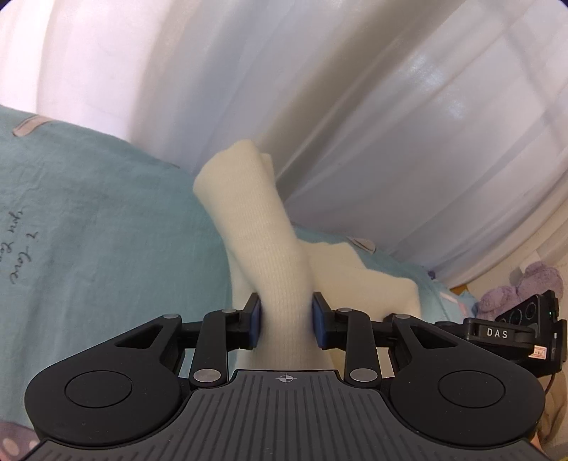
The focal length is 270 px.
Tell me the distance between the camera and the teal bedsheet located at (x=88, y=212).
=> The teal bedsheet located at (x=88, y=212) sits about 23.3cm away.
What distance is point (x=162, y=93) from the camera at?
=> I'd say 31.1cm.
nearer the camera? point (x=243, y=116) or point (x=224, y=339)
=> Point (x=224, y=339) is closest.
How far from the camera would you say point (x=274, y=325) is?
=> Looks like 13.0cm.
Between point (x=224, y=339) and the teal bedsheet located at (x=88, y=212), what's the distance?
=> They're about 25.3cm apart.
